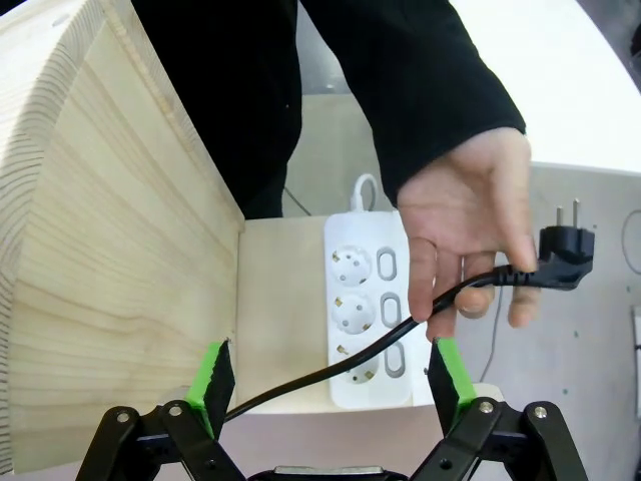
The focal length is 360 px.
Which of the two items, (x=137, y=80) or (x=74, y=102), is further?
(x=137, y=80)

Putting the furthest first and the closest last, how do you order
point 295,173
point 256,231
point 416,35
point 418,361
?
point 295,173 > point 256,231 > point 418,361 > point 416,35

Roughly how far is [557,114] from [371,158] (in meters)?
1.077

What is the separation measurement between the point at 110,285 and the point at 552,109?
66.2cm

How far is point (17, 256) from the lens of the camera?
0.292ft

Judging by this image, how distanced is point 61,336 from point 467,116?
220 millimetres

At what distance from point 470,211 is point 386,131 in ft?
0.233

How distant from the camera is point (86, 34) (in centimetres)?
11.0

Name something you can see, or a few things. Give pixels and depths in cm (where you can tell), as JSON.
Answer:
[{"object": "white oblong power strip", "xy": [370, 305], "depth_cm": 30.6}, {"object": "thin black cable", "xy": [380, 337]}]

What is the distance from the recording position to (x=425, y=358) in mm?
321

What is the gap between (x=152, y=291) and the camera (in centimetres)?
19.2

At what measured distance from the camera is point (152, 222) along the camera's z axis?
0.190 m

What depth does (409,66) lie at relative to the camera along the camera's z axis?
0.196 m

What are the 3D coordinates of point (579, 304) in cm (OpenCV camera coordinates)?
(110.5, 23.7, 126.3)

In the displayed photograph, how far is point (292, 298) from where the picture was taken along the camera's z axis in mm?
350

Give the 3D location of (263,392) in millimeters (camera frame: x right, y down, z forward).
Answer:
(-50, 125, 297)

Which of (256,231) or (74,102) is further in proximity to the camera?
(256,231)

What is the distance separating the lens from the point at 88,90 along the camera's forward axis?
0.120 meters
